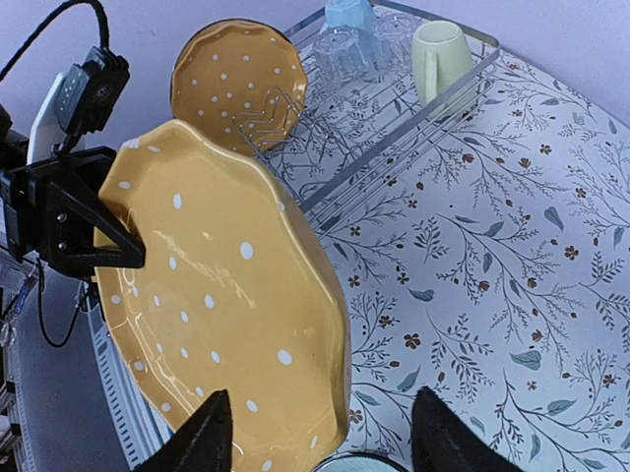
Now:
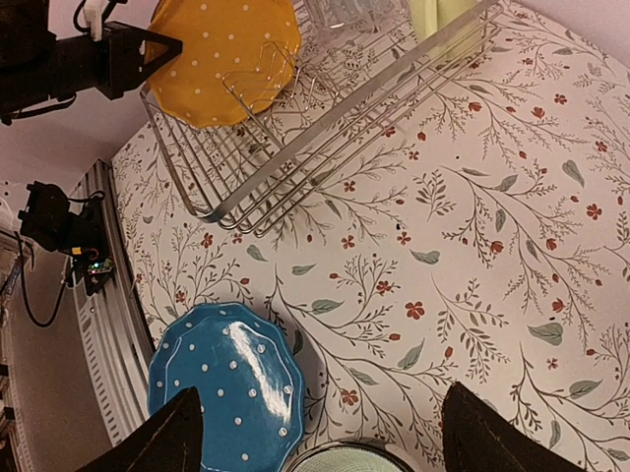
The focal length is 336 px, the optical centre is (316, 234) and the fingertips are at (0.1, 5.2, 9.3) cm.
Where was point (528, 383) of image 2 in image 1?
[510, 402]
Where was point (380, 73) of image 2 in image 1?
[386, 128]
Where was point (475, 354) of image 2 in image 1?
[464, 378]
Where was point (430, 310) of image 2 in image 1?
[425, 341]
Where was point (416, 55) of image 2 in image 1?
[421, 118]
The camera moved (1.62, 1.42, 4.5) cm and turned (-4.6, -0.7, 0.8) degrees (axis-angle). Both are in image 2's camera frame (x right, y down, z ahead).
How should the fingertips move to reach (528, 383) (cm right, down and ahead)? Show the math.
Match in image 1: (510, 402)
Lens distortion: too large to triangulate
Estimated depth ~ 21.8 cm
Right of the camera ~ 17.3 cm
Down from the camera ~ 12.2 cm
From the fingertips = (right, down, depth) - fingertips = (17.3, 12.2, 21.8) - (0.1, 5.2, 9.3) = (17.2, 7.0, 12.5) cm
Between the fingers? no
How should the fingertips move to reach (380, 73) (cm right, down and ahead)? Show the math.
Match in image 1: (386, 128)
Lens distortion: too large to triangulate
Estimated depth ~ 24.7 cm
Right of the camera ~ 5.2 cm
Down from the camera ~ -13.0 cm
From the fingertips = (right, down, depth) - fingertips = (5.2, -13.0, 24.7) - (0.1, 5.2, 9.3) = (5.1, -18.2, 15.4) cm
Between the fingers? no
